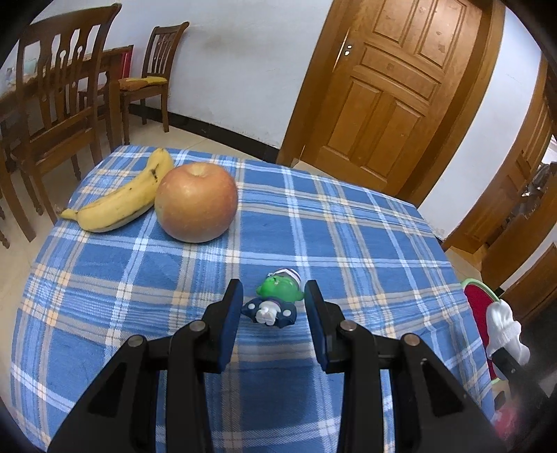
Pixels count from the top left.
From the lens, the spot at pixel [141, 188] is about 6.5 in away.
In terms of distance to the camera, between the spot at pixel [215, 297] and the spot at pixel [274, 209] the larger belongs to the spot at pixel [274, 209].
The spot at pixel [274, 209] and the spot at pixel [154, 290] are 6.0 in apart.
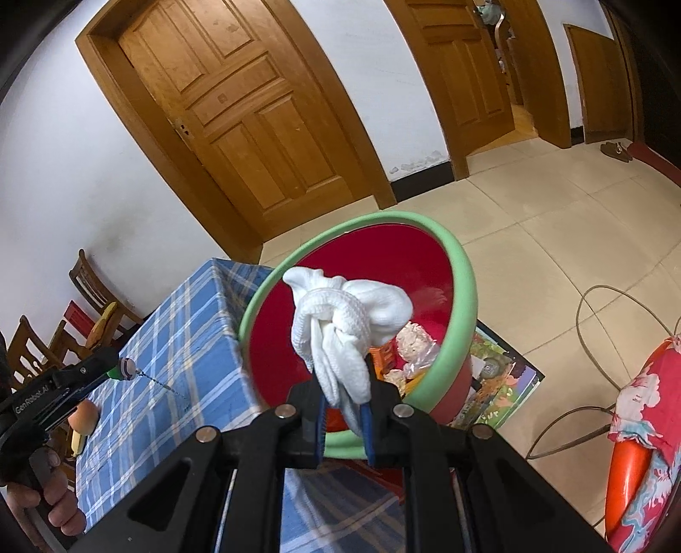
From the lens, the spot at pixel [209, 210] is about 48.6 in away.
In terms of distance to the camera, between the spot at pixel [218, 412] and the spot at pixel [356, 149] the larger belongs to the spot at pixel [356, 149].
The spot at pixel [351, 414] and the spot at pixel [209, 210] are 56.6 in apart.
